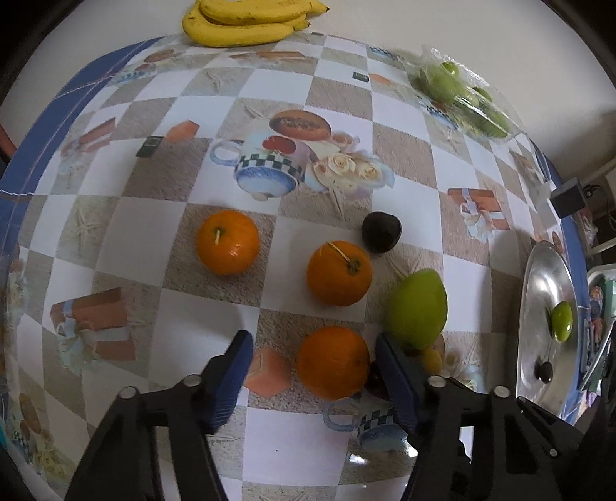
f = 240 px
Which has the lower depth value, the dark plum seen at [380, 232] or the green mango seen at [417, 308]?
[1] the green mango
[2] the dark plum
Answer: 1
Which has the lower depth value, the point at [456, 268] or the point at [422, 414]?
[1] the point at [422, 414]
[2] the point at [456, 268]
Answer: 1
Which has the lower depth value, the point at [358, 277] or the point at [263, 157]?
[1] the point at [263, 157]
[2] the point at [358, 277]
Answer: 2
